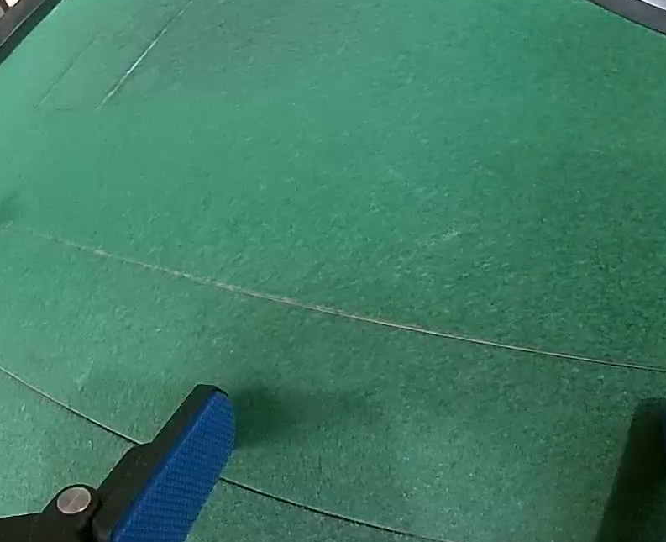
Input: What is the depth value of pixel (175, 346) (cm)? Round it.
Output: 14
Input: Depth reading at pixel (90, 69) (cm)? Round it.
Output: 22
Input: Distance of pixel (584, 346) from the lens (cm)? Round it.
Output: 11
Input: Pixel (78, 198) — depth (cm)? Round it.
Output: 17
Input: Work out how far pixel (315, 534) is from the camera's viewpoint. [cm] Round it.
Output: 11
